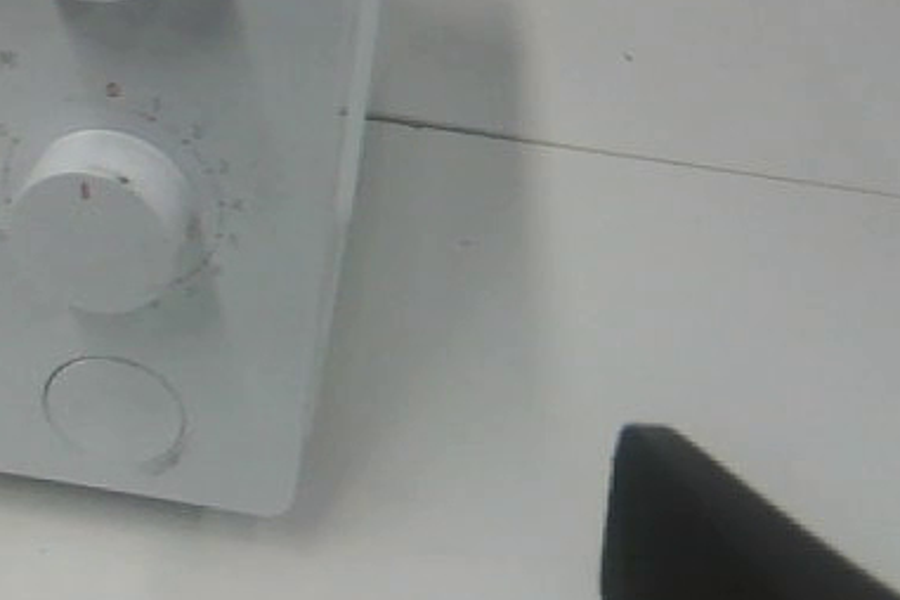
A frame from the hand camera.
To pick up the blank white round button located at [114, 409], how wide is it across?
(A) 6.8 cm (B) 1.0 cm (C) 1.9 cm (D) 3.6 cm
D

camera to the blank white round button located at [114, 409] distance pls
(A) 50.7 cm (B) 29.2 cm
B

